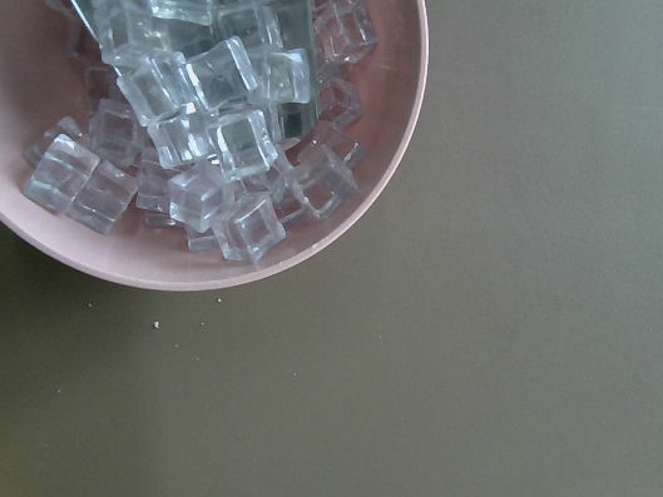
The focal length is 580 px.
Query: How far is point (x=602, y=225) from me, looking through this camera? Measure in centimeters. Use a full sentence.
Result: Point (x=602, y=225) sits 36.0cm from the camera.
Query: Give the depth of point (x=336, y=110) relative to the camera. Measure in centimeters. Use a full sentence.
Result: Measured from the camera, point (x=336, y=110) is 28.7cm away.
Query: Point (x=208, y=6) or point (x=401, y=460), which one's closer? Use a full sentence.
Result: Of point (x=401, y=460) and point (x=208, y=6), the camera is closer to point (x=208, y=6).
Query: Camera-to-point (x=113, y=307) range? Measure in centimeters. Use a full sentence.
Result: Point (x=113, y=307) sits 32.2cm from the camera.
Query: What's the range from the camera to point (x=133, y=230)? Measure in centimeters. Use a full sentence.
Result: The distance from the camera to point (x=133, y=230) is 27.6cm.
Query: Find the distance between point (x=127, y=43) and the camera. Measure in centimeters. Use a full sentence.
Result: The depth of point (x=127, y=43) is 23.3cm.
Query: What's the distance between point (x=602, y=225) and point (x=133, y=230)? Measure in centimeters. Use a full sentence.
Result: A straight line from point (x=602, y=225) to point (x=133, y=230) would be 27.5cm long.
